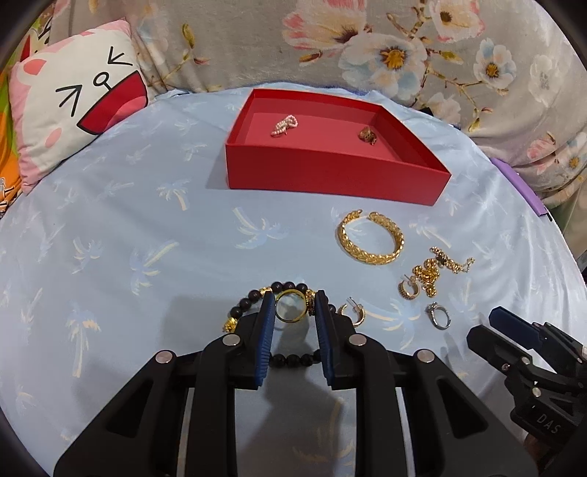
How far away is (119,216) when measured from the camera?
0.171 m

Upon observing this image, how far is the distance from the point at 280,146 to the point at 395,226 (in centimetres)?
12.5

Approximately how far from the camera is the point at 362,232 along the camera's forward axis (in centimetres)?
19.1

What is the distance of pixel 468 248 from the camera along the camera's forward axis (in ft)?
0.646

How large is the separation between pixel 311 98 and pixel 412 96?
1.088 ft

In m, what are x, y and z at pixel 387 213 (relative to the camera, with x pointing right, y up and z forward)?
(0.096, 0.025, 0.215)

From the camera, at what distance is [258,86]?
451 mm

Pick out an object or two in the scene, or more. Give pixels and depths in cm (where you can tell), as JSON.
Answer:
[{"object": "gold bangle", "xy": [367, 257]}, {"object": "tangled gold chain", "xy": [429, 273]}, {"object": "red box", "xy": [330, 176], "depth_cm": 20.4}, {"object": "cat-face cushion", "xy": [73, 110]}, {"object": "black bead bracelet", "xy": [288, 285]}, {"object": "flowered grey blanket", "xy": [330, 37]}]

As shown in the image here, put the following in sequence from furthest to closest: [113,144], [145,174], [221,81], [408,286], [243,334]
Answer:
[221,81] → [113,144] → [145,174] → [408,286] → [243,334]

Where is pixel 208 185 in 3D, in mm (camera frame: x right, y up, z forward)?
(-87, 54, 213)

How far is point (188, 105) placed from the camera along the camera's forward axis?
1.145 feet

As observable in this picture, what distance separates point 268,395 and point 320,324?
0.175ft

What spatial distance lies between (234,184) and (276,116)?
21.8 cm

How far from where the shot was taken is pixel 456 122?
1.554 feet

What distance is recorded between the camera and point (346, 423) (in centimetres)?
9.2

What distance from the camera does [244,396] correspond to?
0.324ft

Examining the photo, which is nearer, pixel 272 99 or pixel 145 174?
pixel 145 174

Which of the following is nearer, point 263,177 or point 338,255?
point 338,255
